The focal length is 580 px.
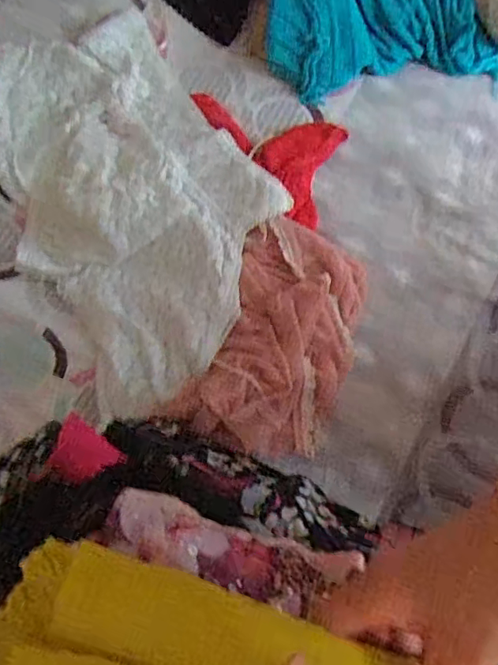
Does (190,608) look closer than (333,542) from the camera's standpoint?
Yes

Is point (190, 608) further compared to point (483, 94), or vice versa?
point (483, 94)

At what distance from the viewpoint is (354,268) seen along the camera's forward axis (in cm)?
61.3

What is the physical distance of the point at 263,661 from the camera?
275 millimetres

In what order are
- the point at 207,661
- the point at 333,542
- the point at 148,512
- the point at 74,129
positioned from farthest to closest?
the point at 74,129
the point at 333,542
the point at 148,512
the point at 207,661

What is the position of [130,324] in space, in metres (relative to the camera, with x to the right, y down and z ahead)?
(-0.123, -0.009, 0.597)

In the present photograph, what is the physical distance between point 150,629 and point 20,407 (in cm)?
37.8

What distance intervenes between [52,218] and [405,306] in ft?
1.290

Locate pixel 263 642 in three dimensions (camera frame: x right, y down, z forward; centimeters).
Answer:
(0.7, 14.9, 28.0)

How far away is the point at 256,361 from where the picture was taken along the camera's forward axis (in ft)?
1.898

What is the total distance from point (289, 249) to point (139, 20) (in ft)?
1.174

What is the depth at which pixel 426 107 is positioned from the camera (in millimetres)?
676

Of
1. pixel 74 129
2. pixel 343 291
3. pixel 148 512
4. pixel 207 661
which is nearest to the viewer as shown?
pixel 207 661

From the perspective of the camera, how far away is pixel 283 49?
0.668m

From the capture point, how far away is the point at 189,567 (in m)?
0.315

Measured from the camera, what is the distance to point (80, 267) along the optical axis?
24.26 inches

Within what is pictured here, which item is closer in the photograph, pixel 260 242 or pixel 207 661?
pixel 207 661

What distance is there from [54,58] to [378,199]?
0.411 meters

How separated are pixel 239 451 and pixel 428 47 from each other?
510 mm

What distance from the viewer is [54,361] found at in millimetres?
606

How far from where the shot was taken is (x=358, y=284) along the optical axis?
0.608 meters

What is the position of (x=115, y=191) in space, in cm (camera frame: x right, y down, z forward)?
(-14.1, -14.9, 60.9)

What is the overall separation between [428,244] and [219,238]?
0.226 m
